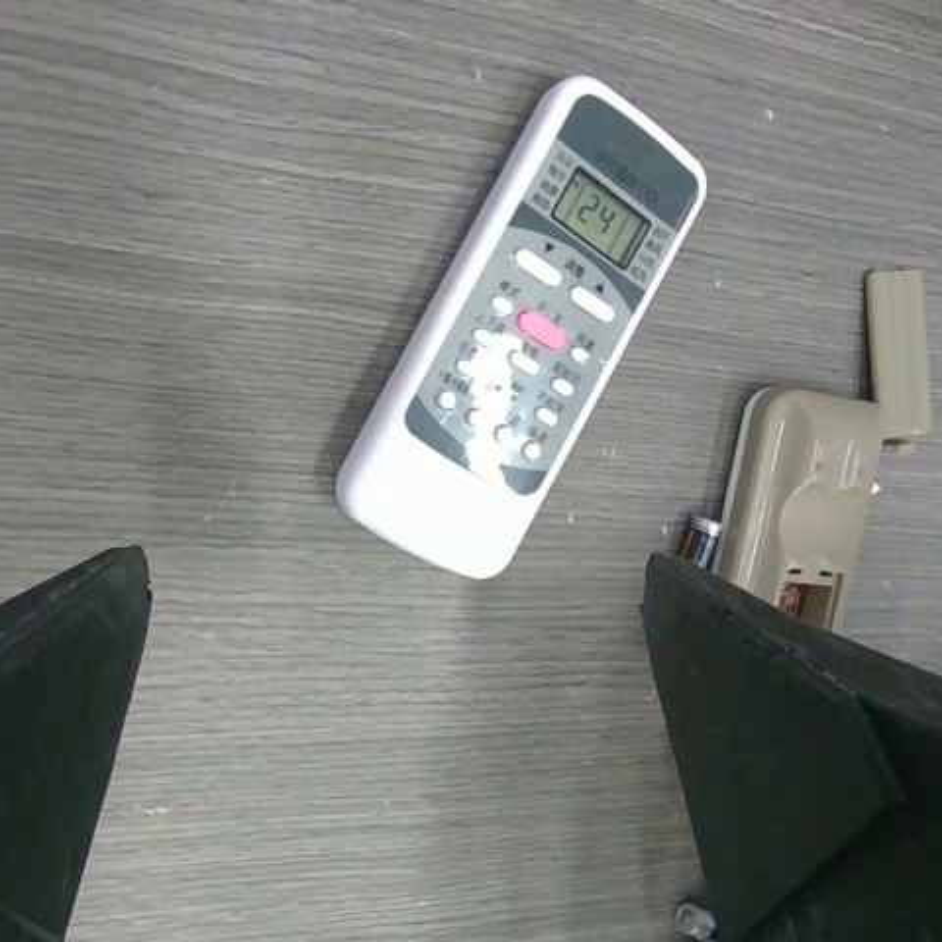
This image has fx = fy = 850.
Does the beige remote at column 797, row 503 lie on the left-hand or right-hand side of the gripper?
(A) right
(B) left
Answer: A
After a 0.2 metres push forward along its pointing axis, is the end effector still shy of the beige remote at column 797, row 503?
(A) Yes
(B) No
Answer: B
